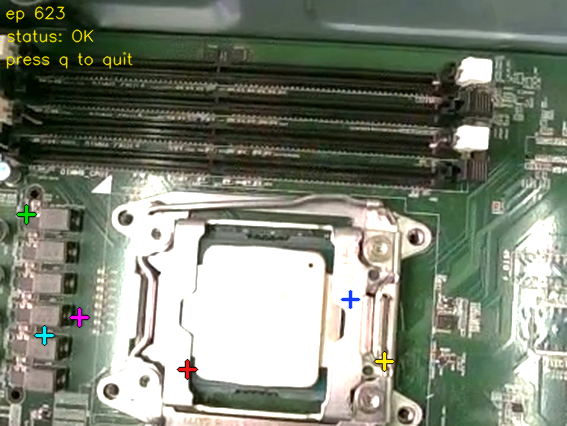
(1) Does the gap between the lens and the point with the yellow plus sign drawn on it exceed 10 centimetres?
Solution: Yes
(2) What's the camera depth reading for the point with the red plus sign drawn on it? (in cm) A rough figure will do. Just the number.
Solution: 18
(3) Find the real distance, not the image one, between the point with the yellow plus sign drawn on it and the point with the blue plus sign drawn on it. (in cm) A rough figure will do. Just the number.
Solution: 2
